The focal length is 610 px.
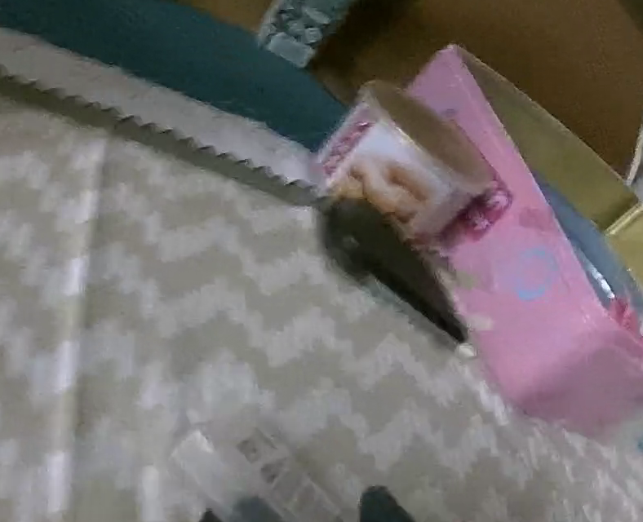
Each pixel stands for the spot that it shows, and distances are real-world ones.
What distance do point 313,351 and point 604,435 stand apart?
7.87 inches

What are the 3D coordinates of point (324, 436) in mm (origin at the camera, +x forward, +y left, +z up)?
(196, -1, -58)

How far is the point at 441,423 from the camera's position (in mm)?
238

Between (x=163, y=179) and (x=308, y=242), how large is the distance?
7.0cm

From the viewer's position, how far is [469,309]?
31.7 cm

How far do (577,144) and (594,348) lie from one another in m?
0.342

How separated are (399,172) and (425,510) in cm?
16.0

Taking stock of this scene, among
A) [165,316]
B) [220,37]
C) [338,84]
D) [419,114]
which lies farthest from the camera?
[338,84]

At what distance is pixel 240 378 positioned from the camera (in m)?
0.192

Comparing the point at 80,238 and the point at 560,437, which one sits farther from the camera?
the point at 560,437

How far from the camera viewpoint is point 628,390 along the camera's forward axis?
0.280 metres

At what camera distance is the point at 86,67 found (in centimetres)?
26.4

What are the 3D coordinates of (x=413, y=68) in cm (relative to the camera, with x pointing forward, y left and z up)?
(52.5, -8.2, 17.5)

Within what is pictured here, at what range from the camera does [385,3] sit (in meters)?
0.491

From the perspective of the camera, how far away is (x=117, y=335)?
17.4 centimetres

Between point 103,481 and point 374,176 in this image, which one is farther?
point 374,176

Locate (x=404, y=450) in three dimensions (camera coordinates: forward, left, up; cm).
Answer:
(21.5, -3.1, -7.0)

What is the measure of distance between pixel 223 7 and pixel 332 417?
0.385m

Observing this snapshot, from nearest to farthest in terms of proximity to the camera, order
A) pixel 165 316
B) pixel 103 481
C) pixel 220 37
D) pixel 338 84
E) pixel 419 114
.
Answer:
pixel 103 481, pixel 165 316, pixel 419 114, pixel 220 37, pixel 338 84

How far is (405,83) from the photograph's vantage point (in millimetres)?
531

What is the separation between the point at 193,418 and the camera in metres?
0.170

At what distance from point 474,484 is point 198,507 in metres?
0.123

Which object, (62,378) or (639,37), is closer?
(62,378)
